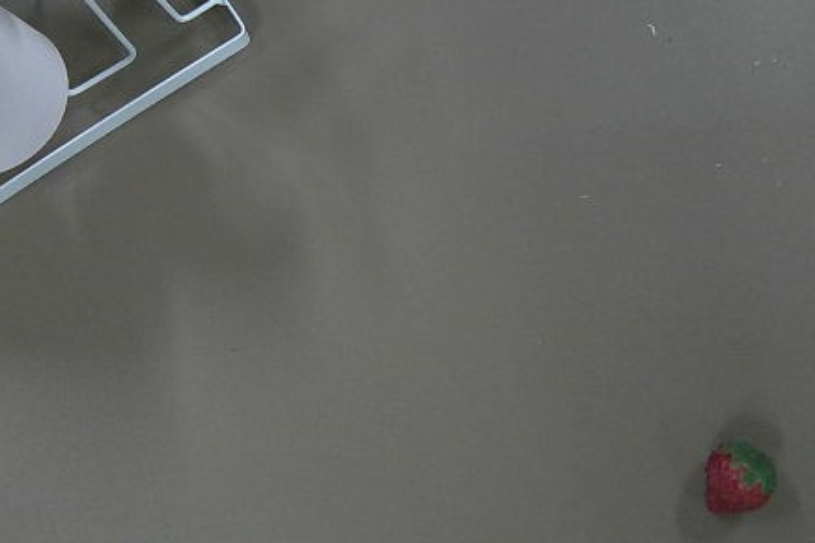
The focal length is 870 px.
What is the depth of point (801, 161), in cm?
46.6
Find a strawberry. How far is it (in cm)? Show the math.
Position in the image: (741, 476)
Endpoints: (738, 440), (742, 511)
Apparent size = √((742 − 738)² + (511 − 440)²) = 71 px
Actual size ≈ 3.2 cm
Depth = focal length × actual size / apparent size = 870 × 3.2 / 71 = 39.2 cm
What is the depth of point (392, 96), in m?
0.477
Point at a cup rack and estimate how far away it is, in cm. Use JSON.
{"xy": [198, 34], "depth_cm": 48.5}
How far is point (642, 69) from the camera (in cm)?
47.9
